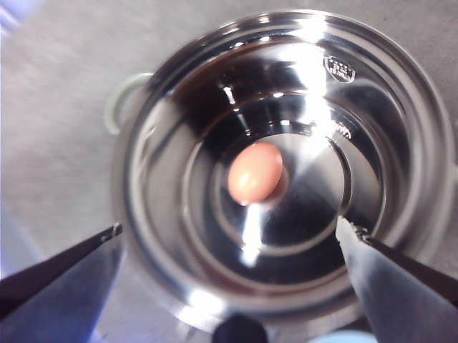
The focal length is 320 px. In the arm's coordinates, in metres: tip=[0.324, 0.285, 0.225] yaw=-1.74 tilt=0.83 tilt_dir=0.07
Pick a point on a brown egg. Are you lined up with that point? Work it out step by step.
Brown egg: at (255, 171)
Going straight down, the gripper lands at: (285, 283)
Offset right in the image: about -0.011 m
Offset up in the image: about 0.079 m
Image right, in the arm's axes = (cos(yaw), sin(yaw)) = (cos(-1.74), sin(-1.74)) = (-0.168, -0.986)
Image up, in the arm's axes = (-sin(yaw), cos(yaw)) = (0.986, -0.168)
Move = offset right * image right + offset up * image up = -0.011 * (-0.168, -0.986) + 0.079 * (0.986, -0.168) = (0.080, -0.002) m
Goal = tip + move = (0.324, 0.285) + (0.080, -0.002) = (0.404, 0.283) m
Length of the move = sqrt(0.080^2 + (-0.002)^2) = 0.080 m
Lined up (within 0.02 m)? 0.080 >= 0.02, so no
